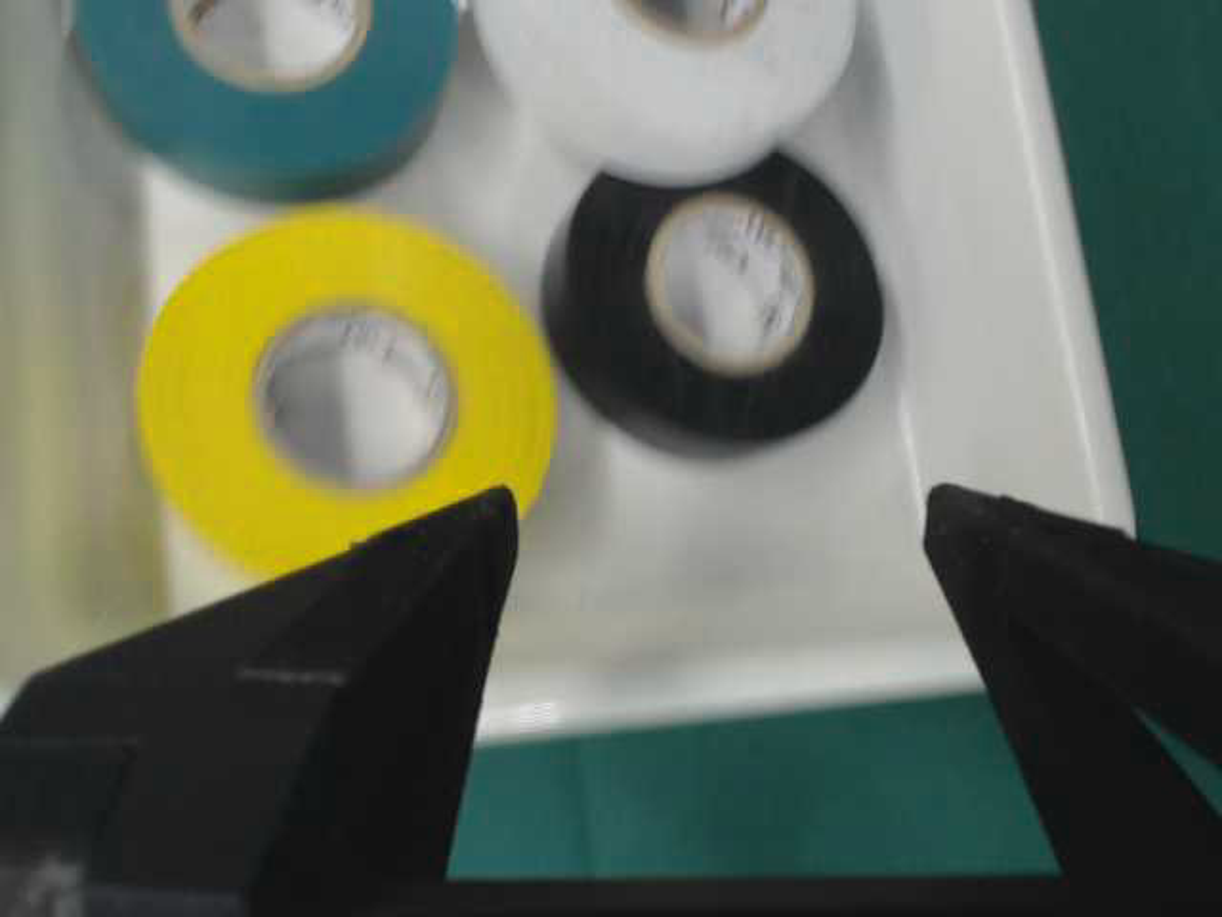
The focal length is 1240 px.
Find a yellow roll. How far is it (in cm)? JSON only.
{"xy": [346, 392], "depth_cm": 24.4}
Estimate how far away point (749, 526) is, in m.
0.267
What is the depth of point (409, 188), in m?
0.260
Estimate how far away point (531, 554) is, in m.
0.251
